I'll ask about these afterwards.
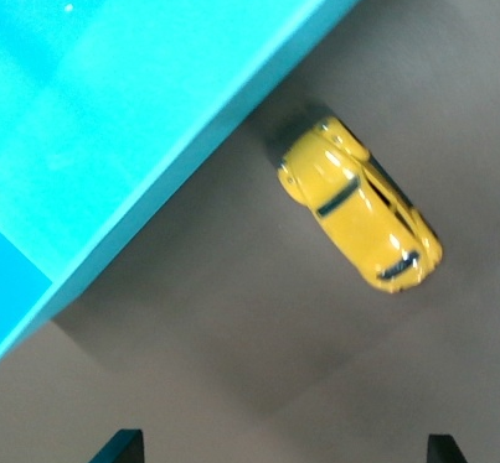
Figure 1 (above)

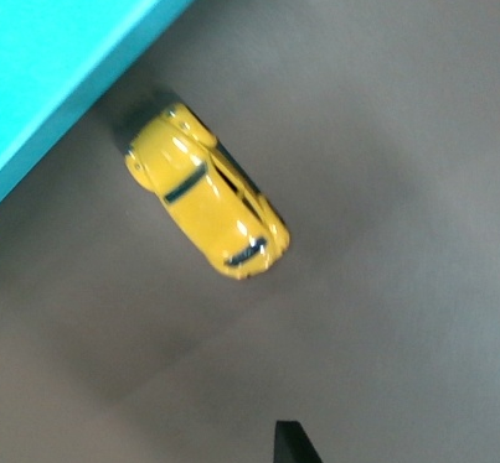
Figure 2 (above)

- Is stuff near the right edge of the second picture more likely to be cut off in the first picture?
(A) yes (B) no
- A
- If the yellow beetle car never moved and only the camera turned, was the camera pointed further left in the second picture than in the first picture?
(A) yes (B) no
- B
